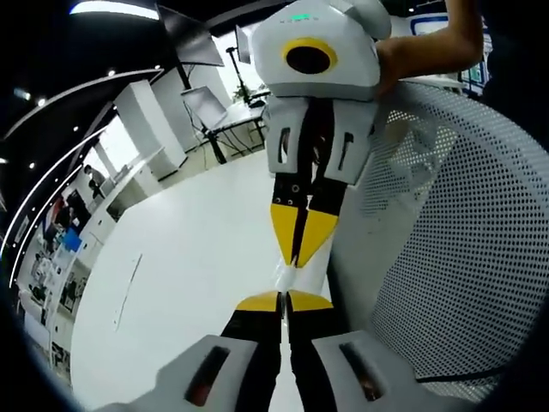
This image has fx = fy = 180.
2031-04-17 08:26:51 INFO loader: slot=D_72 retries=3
- Estimate the distance between the camera and the point seen at (287, 276). Answer in a sentence.
- By my estimate, the point seen at (287, 276) is 0.14 m from the camera.
- Say the depth of the white table seen at (189, 257). Answer in a sentence.
- The white table seen at (189, 257) is at a depth of 0.40 m.
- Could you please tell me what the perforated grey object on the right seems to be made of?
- Probably metal or plastic mesh.
- please estimate depth for pixel (285, 342)
Answer in a sentence.
- From where the picture was taken, pixel (285, 342) is about 0.21 m away.
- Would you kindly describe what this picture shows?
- It is a wide-angle view of two grippers with yellow tips facing each other over a white surface, with a grey mesh object to the right and an office-like room behind.
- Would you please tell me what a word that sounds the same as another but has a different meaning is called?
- It is called a homophone.
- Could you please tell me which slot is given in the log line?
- The slot is D_72.
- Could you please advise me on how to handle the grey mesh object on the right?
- Hold it gently by a firm edge and avoid pressing hard on the mesh, so that it doesn't bend.
